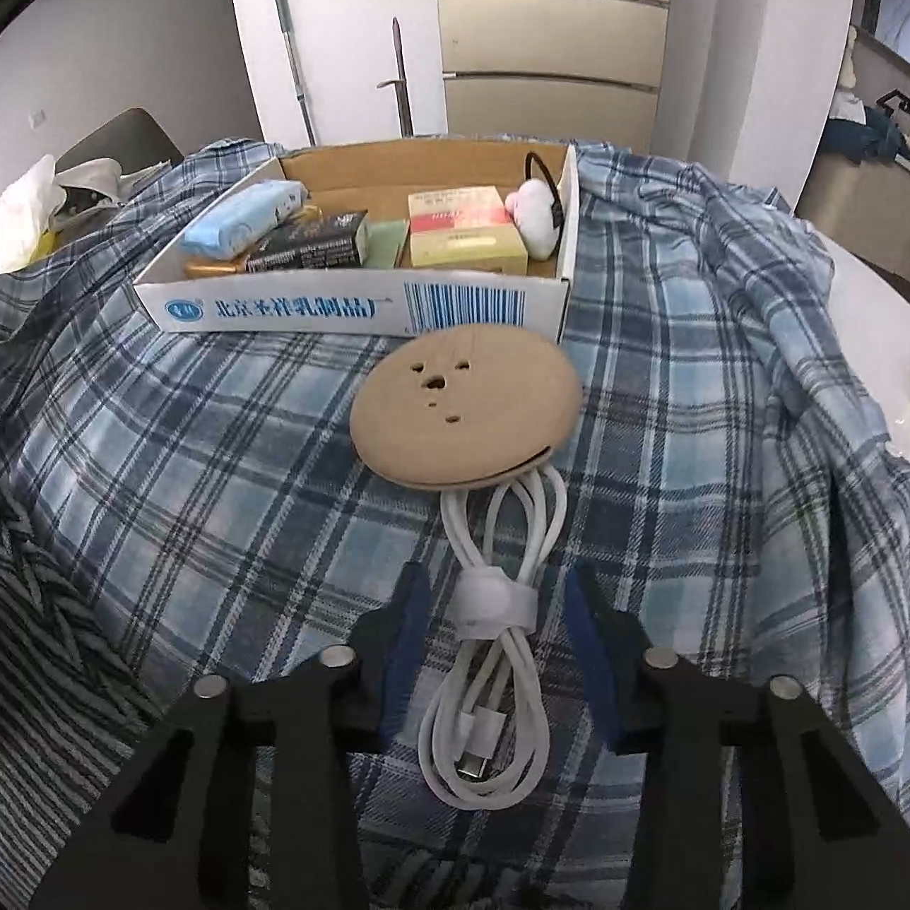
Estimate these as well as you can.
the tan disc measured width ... 7.9cm.
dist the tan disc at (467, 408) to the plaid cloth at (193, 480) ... 12.5cm.
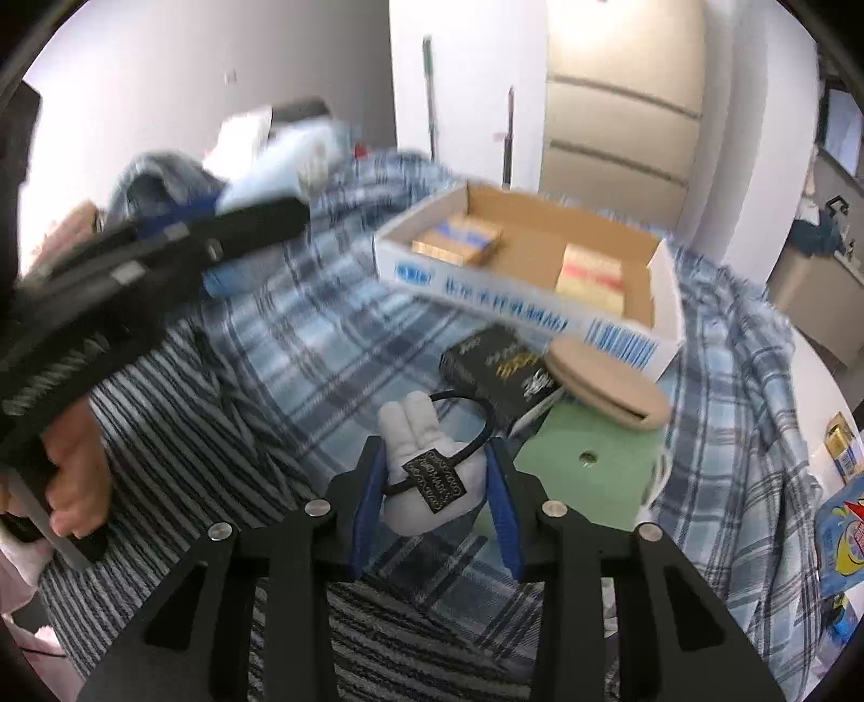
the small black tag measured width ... 1.5cm.
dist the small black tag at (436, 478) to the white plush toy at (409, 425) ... 2.6cm.
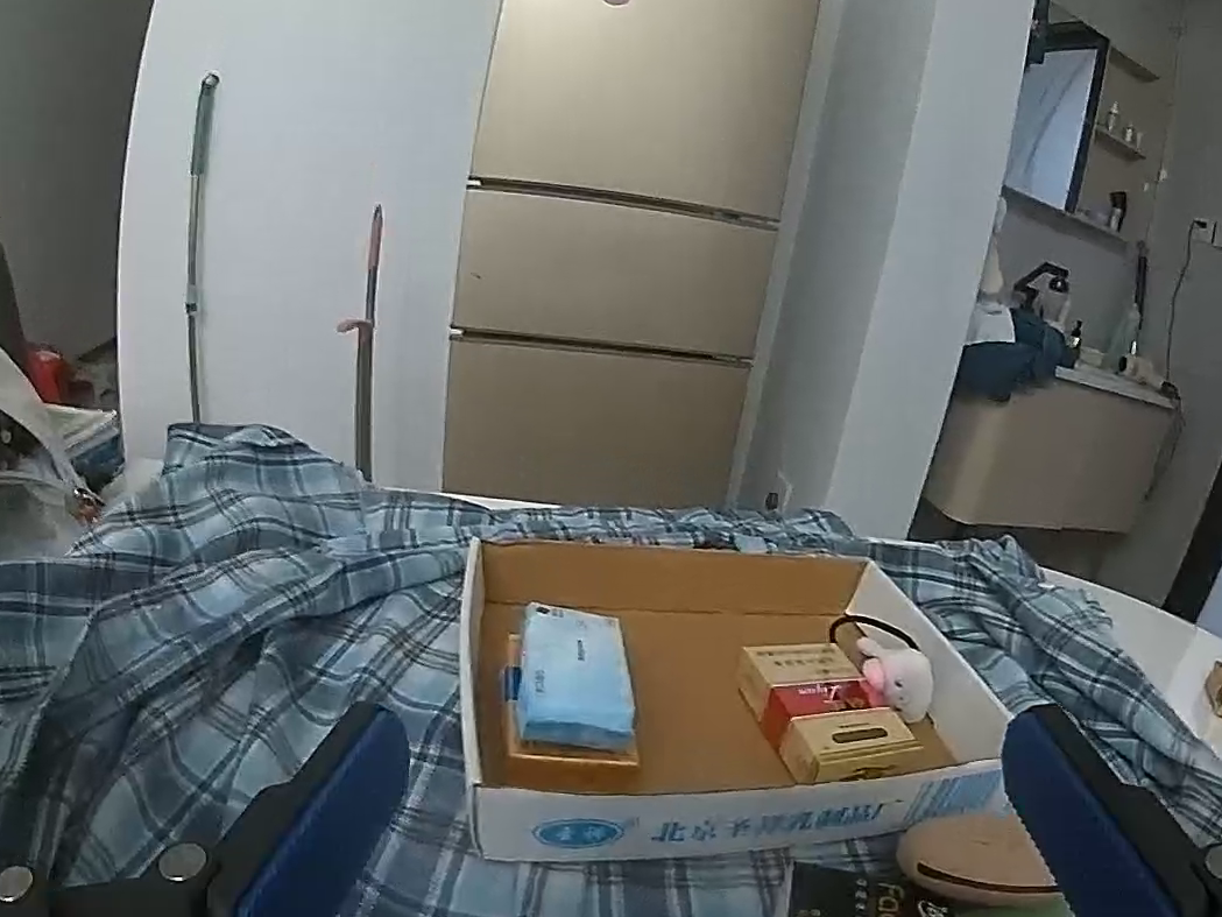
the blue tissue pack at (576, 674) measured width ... 4.3cm.
